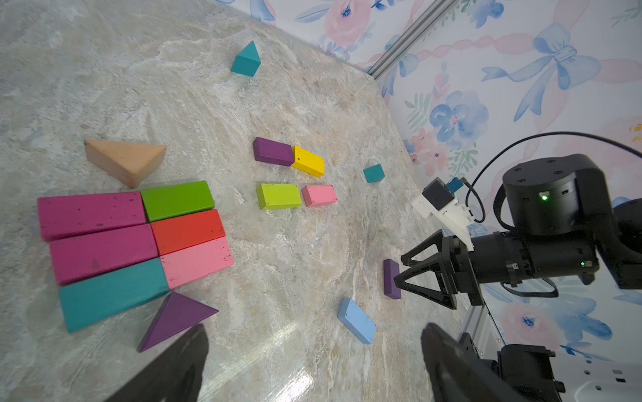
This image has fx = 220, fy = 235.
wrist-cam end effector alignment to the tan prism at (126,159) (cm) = 16 left, 3 up
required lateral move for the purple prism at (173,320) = left
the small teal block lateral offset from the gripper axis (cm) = 13 right
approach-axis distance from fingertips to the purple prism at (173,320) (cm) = 6
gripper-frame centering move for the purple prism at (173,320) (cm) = 11 left, 7 down
